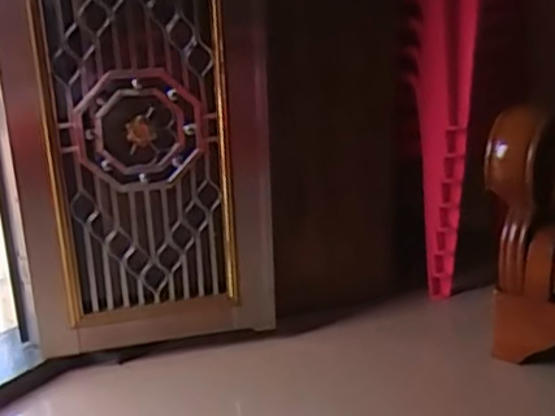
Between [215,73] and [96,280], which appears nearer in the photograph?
[215,73]

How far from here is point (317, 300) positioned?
73.86 inches

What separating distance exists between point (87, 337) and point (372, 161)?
0.791 metres

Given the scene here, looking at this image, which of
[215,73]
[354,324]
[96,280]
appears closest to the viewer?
[215,73]

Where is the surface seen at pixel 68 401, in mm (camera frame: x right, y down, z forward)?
(-431, 402, 1569)

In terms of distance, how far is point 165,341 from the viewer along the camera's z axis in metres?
1.690

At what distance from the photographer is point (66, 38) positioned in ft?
4.480

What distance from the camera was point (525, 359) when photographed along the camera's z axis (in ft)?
4.988

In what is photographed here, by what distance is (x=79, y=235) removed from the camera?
156.0 cm

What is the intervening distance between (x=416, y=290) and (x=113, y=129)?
33.89 inches

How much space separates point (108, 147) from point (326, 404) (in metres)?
0.687

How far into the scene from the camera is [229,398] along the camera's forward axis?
62.45 inches

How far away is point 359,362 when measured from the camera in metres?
1.646

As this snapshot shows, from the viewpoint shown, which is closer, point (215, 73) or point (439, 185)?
point (215, 73)

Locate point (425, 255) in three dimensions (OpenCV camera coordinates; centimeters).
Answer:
(37.8, 12.1, 181.3)

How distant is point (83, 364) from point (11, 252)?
0.951 ft

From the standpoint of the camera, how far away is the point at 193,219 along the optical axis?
1586mm

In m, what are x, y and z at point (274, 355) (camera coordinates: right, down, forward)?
(-0.003, 0.342, 1.693)

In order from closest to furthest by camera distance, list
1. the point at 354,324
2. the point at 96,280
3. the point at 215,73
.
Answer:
the point at 215,73 → the point at 96,280 → the point at 354,324

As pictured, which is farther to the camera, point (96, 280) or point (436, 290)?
point (436, 290)

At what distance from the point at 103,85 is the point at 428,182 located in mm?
790

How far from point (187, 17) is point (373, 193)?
70.5cm

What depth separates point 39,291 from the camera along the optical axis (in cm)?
160.6
